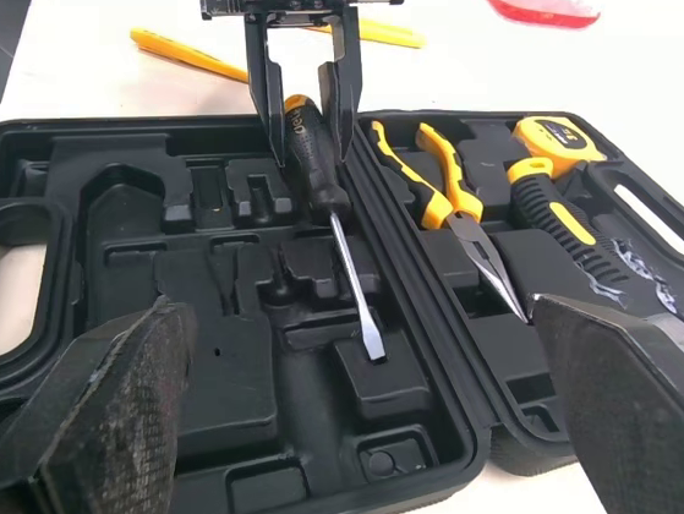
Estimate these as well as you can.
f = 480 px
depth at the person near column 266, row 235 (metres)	Not in frame
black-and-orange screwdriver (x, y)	column 308, row 151
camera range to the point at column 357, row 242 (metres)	0.238
